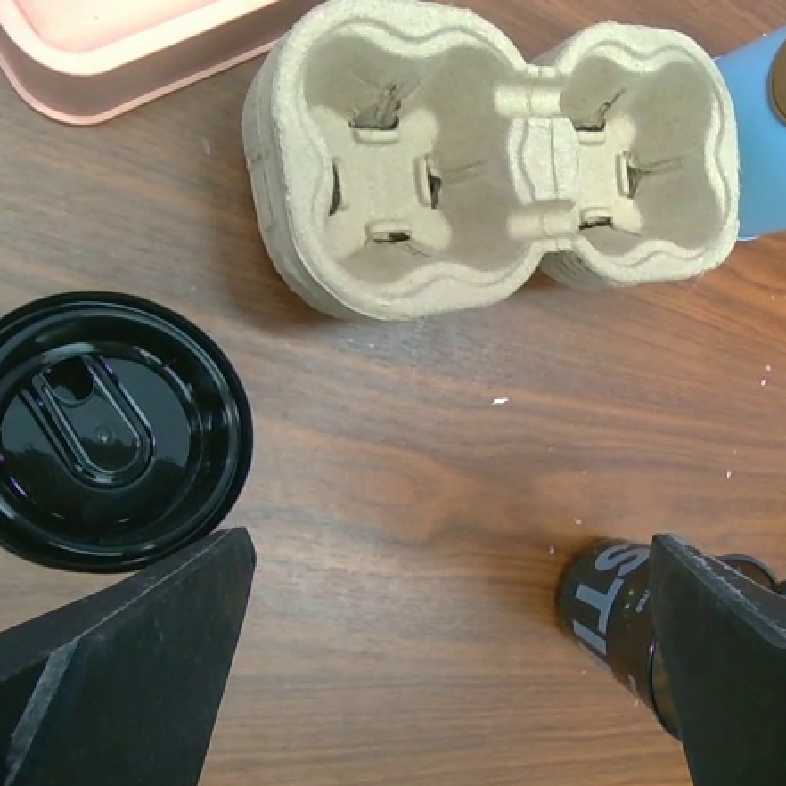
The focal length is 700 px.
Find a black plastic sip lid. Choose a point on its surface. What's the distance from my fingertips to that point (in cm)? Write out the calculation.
Where the fingertips would meet: at (447, 548), depth: about 14.8 cm
Black plastic sip lid: at (95, 417), depth: about 22.6 cm
Ahead = object depth - fingertip depth = 22.6 - 14.8 = 7.8 cm
Right of the fingertips: about -12.0 cm
Down from the fingertips: about -2.9 cm
Total distance = sqrt(ahead^2 + right^2 + down^2) = sqrt(7.8^2 + (-12.0)^2 + (-2.9)^2) = 14.6 cm
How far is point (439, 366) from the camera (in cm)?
33.7
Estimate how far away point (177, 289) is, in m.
0.279
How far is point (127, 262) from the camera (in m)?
0.269
